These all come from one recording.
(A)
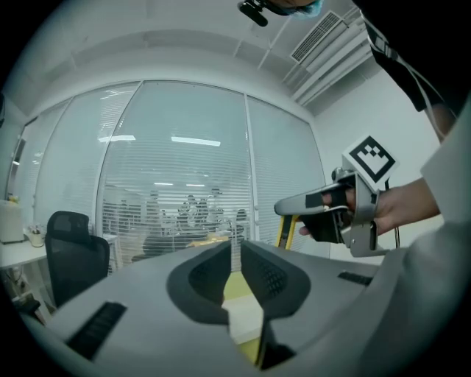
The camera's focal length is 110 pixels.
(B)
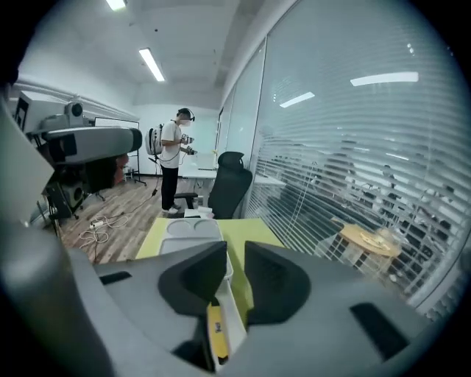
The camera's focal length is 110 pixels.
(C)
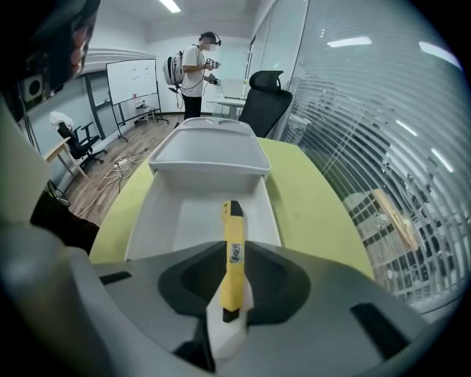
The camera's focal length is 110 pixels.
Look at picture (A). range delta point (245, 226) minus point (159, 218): 17.0 cm.
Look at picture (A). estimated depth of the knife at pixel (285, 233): 17.2 cm.
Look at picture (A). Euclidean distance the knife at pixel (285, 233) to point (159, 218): 67.1 cm.
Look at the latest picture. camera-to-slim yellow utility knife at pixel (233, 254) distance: 13.6 cm.
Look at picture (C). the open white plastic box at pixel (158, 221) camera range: 13.4 cm.
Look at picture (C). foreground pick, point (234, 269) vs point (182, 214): Point (234, 269).
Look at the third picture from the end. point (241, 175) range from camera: 80.0 cm.
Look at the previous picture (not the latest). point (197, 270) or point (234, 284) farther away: Point (234, 284).
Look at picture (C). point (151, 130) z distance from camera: 217.4 cm.
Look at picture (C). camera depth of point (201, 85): 114.4 cm.
